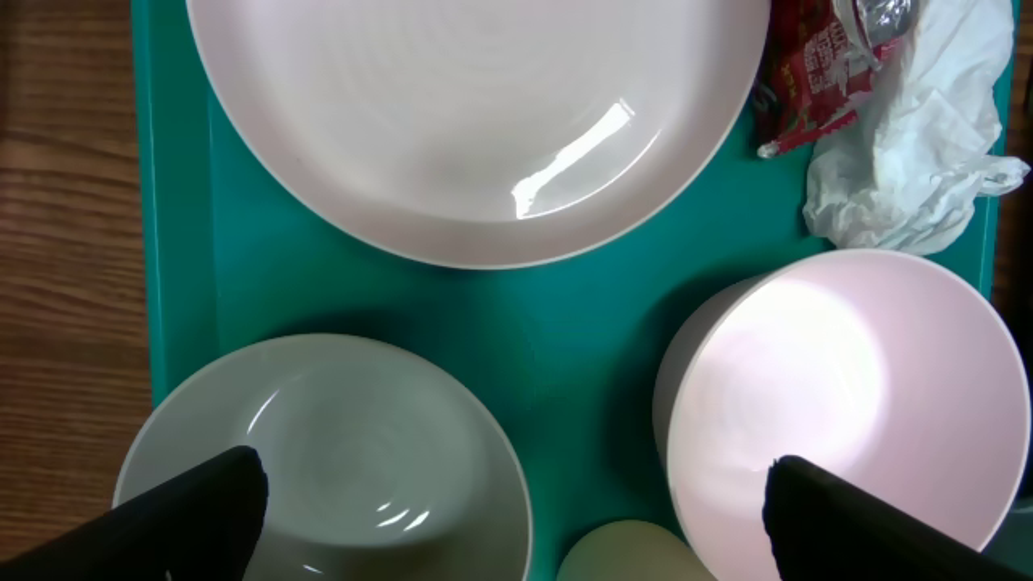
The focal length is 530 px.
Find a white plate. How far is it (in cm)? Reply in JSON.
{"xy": [486, 129], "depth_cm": 18.7}
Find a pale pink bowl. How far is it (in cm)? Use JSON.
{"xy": [844, 363], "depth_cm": 20.5}
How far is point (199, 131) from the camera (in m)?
0.18
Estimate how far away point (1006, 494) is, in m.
0.17
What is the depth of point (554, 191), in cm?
19.0
